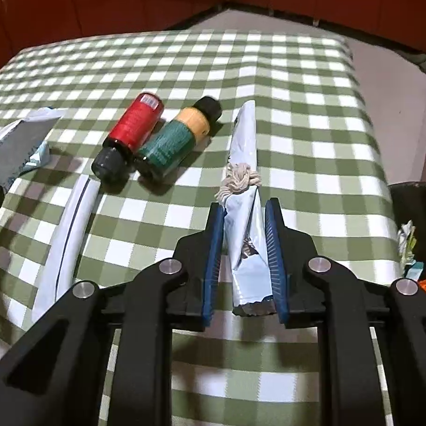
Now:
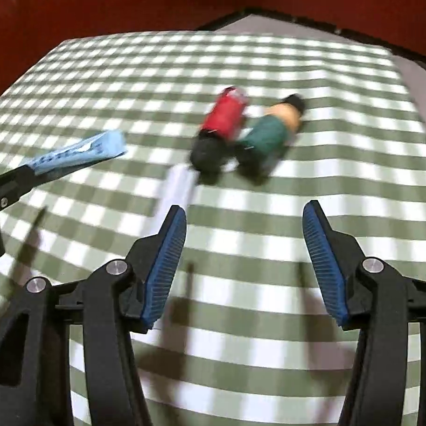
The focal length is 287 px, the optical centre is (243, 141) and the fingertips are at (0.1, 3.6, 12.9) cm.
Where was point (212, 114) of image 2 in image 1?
[120, 121]
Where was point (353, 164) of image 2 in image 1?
[265, 170]
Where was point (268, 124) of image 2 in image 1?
[171, 131]
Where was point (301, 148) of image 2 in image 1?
[209, 154]
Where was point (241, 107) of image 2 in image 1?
[155, 112]
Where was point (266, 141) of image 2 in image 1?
[163, 149]
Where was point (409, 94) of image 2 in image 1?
[354, 88]
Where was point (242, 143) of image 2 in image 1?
[140, 151]
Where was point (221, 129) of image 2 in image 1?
[126, 137]
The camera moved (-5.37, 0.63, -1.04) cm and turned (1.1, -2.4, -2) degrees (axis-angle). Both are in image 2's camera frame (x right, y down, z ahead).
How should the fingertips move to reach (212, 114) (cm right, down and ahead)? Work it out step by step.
Same point in image 1: (120, 121)
Lens distortion: too large to triangulate
Estimated depth ≈ 19.6 cm
Right of the camera = (x - centre x) · depth / focal length = (212 - 243) · 19.6 / 287 = -2.1 cm
Down from the camera = (y - centre y) · depth / focal length = (114 - 141) · 19.6 / 287 = -1.8 cm
From the fingertips = (right, down, depth) - fingertips = (-2.1, -1.8, 19.6) - (0.1, 3.6, 12.9) = (-2.2, -5.4, 6.7) cm
Between the fingers? no
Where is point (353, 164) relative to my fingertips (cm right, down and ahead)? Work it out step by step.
Same point in image 1: (265, 170)
Lens distortion: too large to triangulate
Estimated depth ≈ 18.1 cm
Right of the camera ≈ 7.3 cm
Down from the camera ≈ 1.5 cm
From the fingertips = (right, down, depth) - fingertips = (7.3, 1.5, 18.1) - (0.1, 3.6, 12.9) = (7.2, -2.1, 5.2) cm
Between the fingers? no
